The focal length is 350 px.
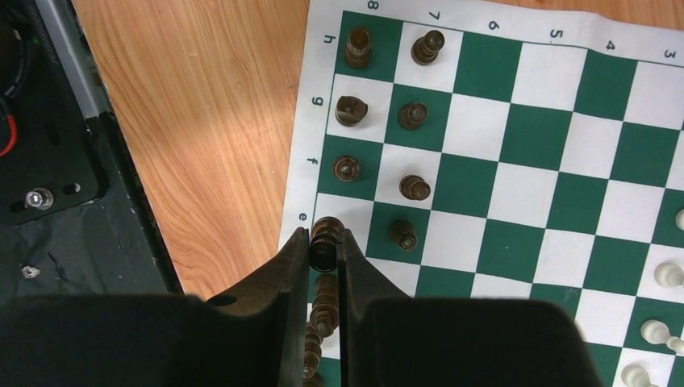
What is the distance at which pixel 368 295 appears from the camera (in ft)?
0.256

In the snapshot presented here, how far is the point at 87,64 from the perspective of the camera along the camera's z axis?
21.4cm

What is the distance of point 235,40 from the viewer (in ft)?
0.692

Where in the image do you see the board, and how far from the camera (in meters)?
(548, 161), 0.218 meters

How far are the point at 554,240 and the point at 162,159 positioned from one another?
259 mm

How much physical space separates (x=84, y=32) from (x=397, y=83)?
19.4cm

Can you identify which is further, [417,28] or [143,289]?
[143,289]

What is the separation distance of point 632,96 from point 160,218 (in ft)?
1.012

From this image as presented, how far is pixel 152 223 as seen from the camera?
0.228 meters

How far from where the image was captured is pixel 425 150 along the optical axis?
21.8 centimetres

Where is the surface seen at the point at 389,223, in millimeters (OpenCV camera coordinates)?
(32, 21, 224)

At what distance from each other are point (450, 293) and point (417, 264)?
0.101ft

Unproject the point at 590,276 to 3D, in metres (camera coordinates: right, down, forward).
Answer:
(0.167, 0.056, 0.228)

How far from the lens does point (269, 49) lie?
0.212 meters

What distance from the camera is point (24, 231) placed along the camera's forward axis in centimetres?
22.0

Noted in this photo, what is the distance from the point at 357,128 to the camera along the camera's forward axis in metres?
0.217
